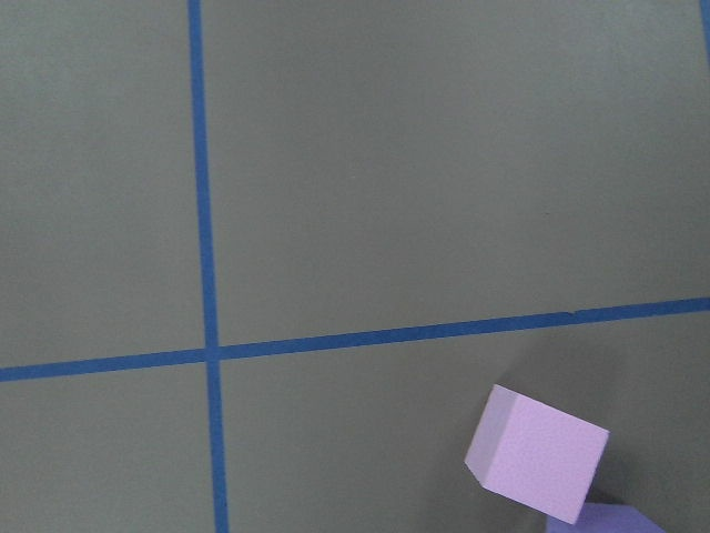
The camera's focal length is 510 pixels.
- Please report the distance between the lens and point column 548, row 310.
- 37.2 cm
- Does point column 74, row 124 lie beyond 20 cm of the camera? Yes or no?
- yes
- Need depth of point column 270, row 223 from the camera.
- 37.0 cm
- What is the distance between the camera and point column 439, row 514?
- 36.1 cm
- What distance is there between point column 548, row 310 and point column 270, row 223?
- 21.0 cm
